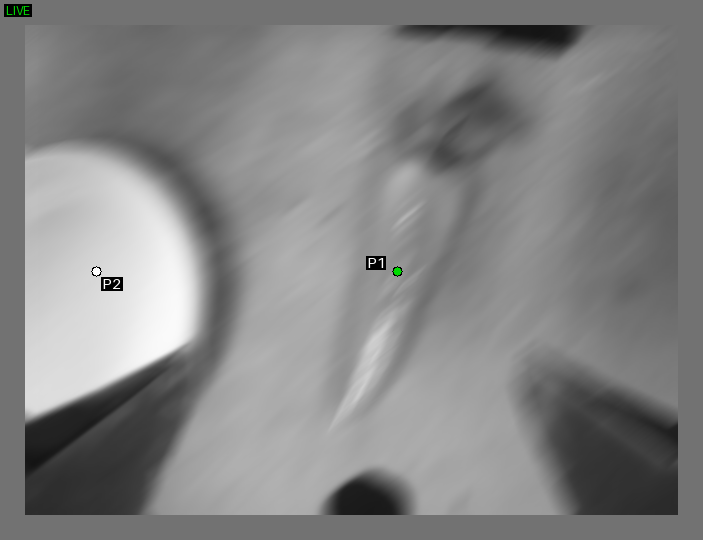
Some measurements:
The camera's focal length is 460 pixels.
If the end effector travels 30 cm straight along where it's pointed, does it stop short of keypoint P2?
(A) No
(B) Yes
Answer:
A
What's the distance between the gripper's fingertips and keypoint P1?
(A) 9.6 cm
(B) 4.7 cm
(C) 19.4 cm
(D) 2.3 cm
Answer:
A
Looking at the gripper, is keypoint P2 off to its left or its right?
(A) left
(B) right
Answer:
A
